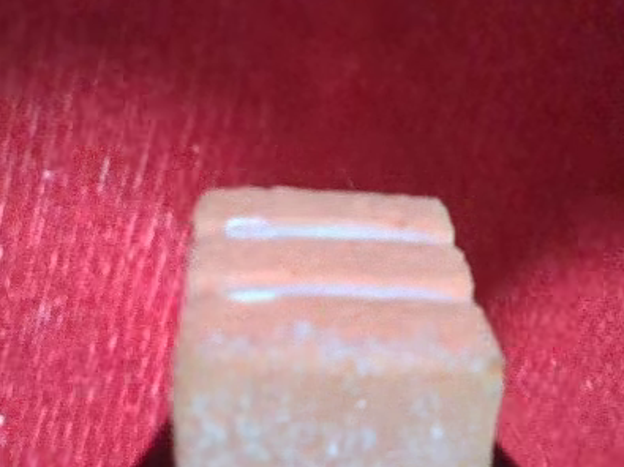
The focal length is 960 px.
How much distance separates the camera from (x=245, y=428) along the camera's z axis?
7.9 centimetres

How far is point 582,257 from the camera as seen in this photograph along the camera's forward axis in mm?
145

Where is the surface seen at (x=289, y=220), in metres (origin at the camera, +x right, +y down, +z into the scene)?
(-0.002, -0.001, 0.097)

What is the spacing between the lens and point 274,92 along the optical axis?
0.418 ft

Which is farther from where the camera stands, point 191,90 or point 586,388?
point 586,388

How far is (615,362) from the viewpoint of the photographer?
0.513 feet

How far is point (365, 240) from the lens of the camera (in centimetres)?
9.6

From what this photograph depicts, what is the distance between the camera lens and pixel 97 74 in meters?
0.124

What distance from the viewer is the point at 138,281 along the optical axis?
0.142 metres

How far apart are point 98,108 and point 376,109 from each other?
0.122ft

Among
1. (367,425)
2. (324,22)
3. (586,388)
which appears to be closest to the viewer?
(367,425)

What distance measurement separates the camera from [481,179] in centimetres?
13.7

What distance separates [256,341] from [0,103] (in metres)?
0.065

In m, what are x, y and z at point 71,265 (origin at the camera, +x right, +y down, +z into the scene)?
(-0.035, 0.005, 0.139)

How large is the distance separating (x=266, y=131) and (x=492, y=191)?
0.111ft

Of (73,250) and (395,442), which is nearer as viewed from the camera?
(395,442)

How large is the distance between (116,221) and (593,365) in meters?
0.079

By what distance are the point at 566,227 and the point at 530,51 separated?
2.9 centimetres

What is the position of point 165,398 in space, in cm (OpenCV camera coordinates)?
(-2.3, 2.6, 15.3)

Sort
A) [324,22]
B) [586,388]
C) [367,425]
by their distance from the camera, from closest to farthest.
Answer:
[367,425], [324,22], [586,388]

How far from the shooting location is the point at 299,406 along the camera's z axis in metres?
0.078
